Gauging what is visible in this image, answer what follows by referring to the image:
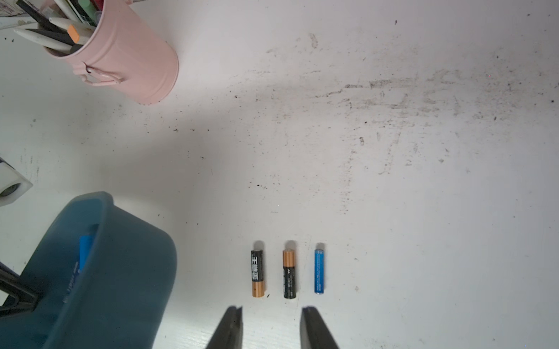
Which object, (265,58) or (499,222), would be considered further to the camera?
(265,58)

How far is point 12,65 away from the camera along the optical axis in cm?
41.0

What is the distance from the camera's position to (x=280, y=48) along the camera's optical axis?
1.027 ft

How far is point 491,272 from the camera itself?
23.8cm

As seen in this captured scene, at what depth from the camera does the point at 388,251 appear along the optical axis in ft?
0.842

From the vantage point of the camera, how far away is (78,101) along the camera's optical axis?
0.369 metres

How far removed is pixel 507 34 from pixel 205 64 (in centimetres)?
34.2

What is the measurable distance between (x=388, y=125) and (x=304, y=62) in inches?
4.85

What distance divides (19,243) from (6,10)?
0.419m

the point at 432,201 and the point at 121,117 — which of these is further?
the point at 121,117

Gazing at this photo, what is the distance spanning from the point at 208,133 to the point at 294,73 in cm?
13.2

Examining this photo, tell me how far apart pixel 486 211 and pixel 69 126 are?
563 mm

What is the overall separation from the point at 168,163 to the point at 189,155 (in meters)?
0.033

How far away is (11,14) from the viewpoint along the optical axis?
44.5 centimetres

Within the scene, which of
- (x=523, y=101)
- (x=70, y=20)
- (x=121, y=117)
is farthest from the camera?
(x=121, y=117)

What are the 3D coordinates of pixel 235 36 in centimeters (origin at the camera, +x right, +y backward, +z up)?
(-6.1, -32.8, 17.4)

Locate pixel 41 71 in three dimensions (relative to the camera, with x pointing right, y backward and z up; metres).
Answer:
(-0.412, -0.394, 0.165)

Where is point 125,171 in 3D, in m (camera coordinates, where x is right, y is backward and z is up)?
(-0.224, -0.335, 0.004)

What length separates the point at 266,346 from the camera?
10.51 inches

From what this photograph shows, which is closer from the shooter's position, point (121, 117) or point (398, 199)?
point (398, 199)

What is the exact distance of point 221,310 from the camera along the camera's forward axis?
0.282 m

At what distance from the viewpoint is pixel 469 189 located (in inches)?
9.89

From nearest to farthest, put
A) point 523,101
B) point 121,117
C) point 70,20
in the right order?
point 70,20, point 523,101, point 121,117
